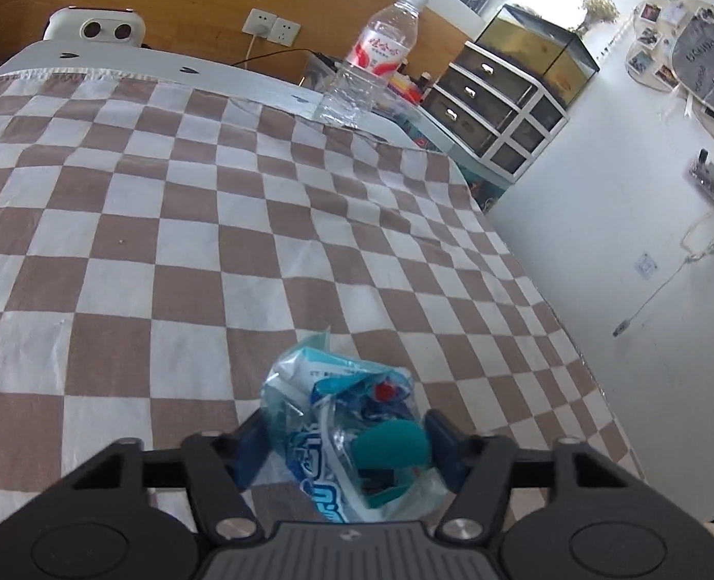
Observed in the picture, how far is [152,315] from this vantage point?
0.16m

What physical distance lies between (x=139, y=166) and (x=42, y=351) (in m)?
0.16

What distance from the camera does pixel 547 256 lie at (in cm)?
99.3

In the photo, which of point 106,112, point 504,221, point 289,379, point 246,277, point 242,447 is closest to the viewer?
point 242,447

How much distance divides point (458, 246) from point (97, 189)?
34.4 centimetres

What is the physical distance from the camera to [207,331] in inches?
6.79

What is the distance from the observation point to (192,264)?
196 mm

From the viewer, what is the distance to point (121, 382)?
13.1 centimetres

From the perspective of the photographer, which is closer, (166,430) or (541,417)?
(166,430)

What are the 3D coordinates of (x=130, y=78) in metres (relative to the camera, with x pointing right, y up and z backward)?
(-0.213, 0.210, -0.281)

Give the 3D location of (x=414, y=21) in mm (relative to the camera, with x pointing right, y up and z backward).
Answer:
(67, 311, -359)

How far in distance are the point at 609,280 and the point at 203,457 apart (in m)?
1.03

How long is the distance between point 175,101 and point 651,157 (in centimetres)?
104.1

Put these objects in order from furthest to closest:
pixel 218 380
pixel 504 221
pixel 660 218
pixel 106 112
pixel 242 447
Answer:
pixel 504 221
pixel 660 218
pixel 106 112
pixel 218 380
pixel 242 447

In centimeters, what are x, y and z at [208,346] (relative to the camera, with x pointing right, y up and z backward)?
(-6.9, -2.5, -16.7)

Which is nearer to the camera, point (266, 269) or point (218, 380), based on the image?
point (218, 380)

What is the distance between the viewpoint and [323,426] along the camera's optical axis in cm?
11.1

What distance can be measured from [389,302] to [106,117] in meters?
0.28

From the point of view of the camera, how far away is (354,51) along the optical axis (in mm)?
380

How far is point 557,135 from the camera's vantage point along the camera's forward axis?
3.169 ft

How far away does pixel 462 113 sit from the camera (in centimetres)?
97.5

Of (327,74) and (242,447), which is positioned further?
(327,74)

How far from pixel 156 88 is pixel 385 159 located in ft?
0.90
